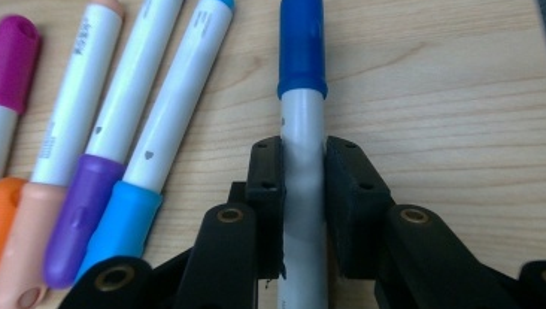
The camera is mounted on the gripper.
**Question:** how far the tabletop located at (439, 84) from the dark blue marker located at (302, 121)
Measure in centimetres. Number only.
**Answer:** 6.2

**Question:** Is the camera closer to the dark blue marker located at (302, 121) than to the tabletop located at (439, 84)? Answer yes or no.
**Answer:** Yes.

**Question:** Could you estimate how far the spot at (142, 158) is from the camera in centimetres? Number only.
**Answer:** 11.8

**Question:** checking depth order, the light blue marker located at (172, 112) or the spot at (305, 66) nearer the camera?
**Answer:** spot at (305, 66)

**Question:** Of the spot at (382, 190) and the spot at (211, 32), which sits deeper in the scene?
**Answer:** spot at (211, 32)

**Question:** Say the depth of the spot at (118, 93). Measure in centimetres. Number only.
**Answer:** 12.7

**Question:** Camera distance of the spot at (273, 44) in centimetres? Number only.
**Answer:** 13.7

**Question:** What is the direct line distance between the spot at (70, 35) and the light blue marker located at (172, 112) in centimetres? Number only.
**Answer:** 8.3

